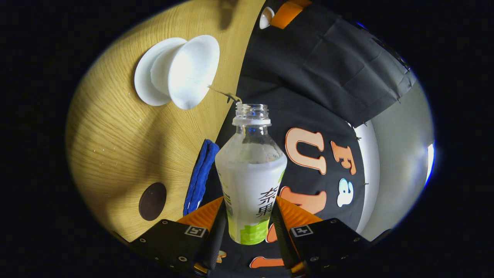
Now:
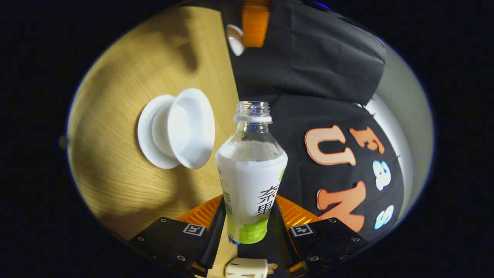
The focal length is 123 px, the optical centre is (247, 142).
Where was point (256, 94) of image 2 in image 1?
[258, 77]
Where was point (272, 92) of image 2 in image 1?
[273, 81]
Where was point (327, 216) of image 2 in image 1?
hidden
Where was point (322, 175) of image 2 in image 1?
[291, 173]
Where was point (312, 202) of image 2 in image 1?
hidden
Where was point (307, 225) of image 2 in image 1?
on the gripper
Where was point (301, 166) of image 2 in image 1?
hidden
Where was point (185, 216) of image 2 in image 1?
on the gripper
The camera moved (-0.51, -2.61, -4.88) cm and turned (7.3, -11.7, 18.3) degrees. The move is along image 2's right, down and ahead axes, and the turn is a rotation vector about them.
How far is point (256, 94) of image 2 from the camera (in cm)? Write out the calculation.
Same point in image 1: (258, 77)
Lens distortion: too large to triangulate
Depth ~ 78.2 cm
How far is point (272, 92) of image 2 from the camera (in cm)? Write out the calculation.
Same point in image 1: (273, 81)
Lens distortion: too large to triangulate
Depth ~ 76.5 cm
